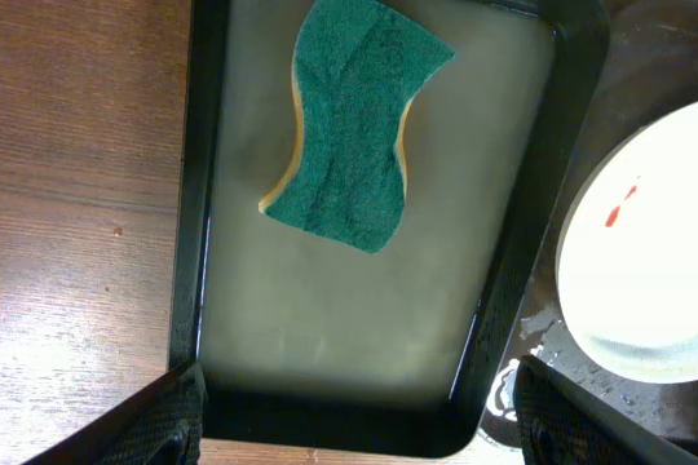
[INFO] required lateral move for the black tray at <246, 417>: Left
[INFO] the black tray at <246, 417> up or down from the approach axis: Down
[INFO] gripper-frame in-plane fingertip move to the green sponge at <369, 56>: Right 0.3 cm, up 6.0 cm
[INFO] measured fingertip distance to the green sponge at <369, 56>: 15.6 cm
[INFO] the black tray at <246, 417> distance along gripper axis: 11.5 cm
